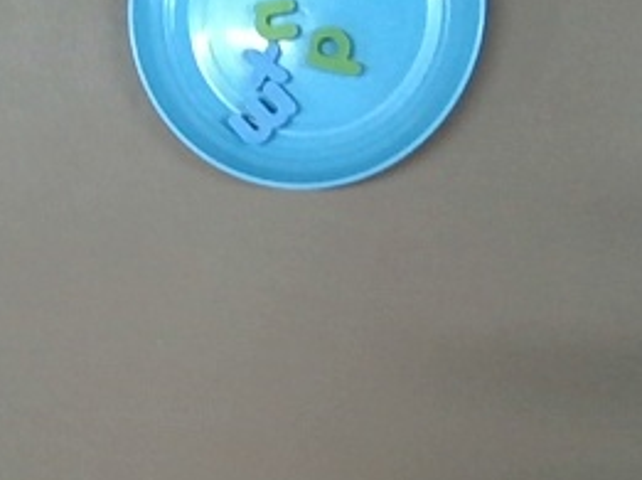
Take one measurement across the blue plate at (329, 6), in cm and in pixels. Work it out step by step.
Actual span ≈ 19.9 cm
Endpoints: (129, 6), (485, 6)
Apparent span = 485 − 129 = 356 px
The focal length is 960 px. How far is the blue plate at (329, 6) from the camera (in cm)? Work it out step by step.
Depth = focal length × actual span / apparent span = 960 × 19.9 / 356 = 53.7 cm
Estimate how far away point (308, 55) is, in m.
0.549
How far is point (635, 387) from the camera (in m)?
0.557
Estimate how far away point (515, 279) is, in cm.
55.8
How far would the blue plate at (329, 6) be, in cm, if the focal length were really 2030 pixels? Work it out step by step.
Depth = focal length × actual span / apparent span = 2030 × 19.9 / 356 = 113.5 cm
